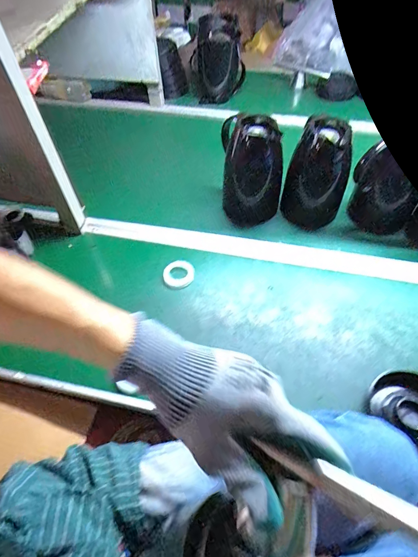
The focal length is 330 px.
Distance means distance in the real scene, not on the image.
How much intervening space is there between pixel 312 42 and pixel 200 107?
983 millimetres

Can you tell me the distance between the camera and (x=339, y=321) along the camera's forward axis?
0.591m

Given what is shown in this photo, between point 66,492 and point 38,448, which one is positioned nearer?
point 66,492

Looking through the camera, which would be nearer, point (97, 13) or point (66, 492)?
point (66, 492)

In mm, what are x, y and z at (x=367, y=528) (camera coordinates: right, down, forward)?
(156, 246, 327)

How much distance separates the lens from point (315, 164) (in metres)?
0.674

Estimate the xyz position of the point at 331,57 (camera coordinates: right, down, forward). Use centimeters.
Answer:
(62.8, -113.2, 170.4)

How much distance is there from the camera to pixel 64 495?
344 millimetres

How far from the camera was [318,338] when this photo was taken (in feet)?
1.879

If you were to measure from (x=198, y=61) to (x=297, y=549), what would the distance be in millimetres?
1174

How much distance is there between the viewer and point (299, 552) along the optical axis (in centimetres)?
23.4

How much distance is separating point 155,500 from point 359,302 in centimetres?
46.6

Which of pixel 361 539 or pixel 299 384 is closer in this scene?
pixel 361 539

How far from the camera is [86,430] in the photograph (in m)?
0.542

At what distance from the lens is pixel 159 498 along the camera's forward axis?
358mm

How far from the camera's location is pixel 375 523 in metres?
0.325

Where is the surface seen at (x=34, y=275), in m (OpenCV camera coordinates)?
(-0.132, -0.003, 0.251)

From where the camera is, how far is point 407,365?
539mm

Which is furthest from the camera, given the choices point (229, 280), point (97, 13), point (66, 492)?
point (97, 13)

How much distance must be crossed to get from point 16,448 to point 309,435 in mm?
516

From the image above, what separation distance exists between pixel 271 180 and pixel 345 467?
1.969 feet

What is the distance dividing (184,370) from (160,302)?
16.23 inches

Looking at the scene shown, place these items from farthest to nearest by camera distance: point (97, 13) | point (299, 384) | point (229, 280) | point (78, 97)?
point (78, 97) > point (97, 13) > point (229, 280) > point (299, 384)
